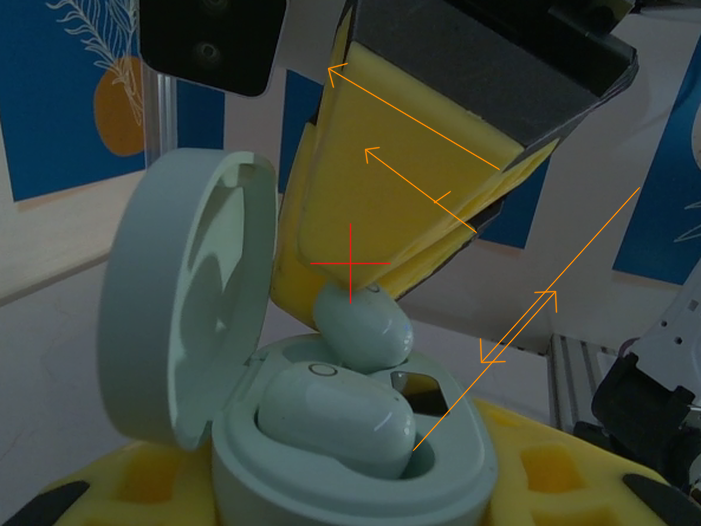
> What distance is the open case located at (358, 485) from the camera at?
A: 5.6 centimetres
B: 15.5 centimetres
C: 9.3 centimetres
A: 5.6 centimetres
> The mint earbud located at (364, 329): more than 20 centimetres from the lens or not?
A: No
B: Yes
A: No
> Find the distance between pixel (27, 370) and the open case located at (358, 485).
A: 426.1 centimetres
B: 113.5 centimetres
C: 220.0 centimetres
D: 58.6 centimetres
D: 58.6 centimetres
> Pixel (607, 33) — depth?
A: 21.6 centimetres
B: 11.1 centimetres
B: 11.1 centimetres
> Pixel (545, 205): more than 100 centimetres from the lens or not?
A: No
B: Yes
A: No
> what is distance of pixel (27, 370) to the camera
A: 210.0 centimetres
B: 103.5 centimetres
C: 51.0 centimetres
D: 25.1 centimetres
C: 51.0 centimetres
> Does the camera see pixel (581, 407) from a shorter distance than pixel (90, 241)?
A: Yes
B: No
A: Yes
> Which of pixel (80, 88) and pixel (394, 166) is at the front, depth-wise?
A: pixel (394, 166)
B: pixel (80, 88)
A: pixel (394, 166)
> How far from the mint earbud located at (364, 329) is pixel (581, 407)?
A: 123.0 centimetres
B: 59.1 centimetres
B: 59.1 centimetres
